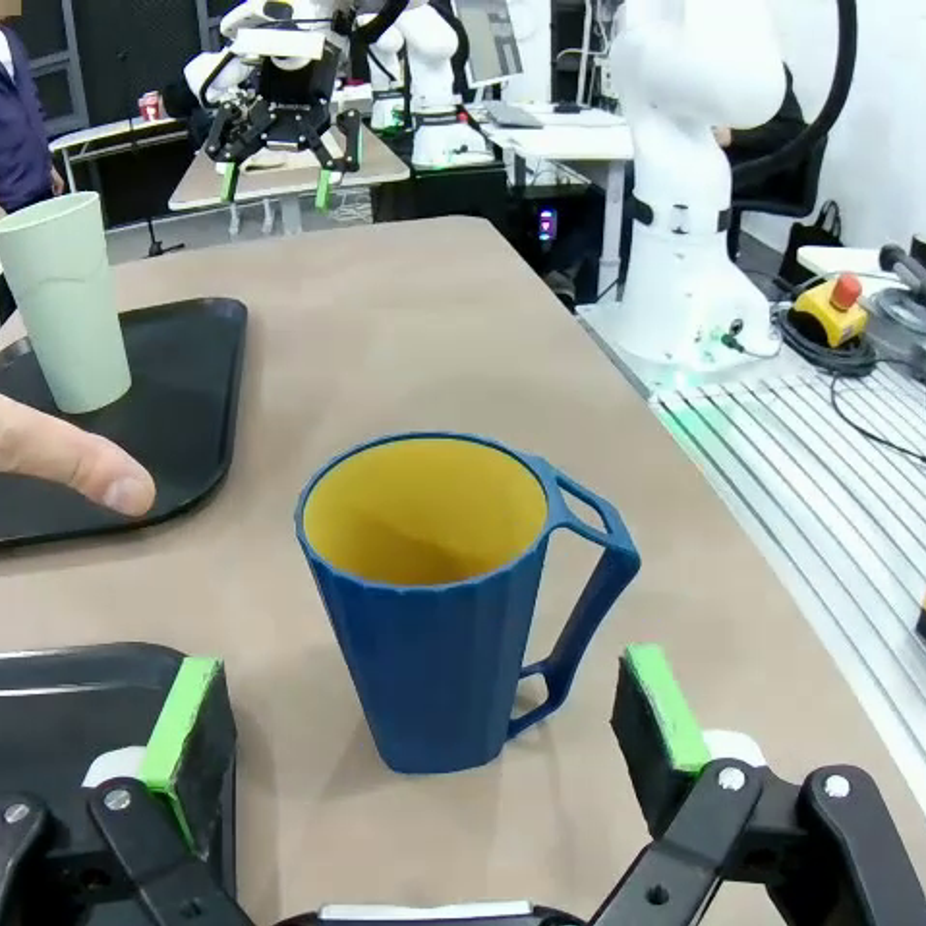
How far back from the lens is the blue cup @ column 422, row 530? About 258 millimetres.
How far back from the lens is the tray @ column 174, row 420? About 478 millimetres.
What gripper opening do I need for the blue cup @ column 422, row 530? About 98 millimetres.
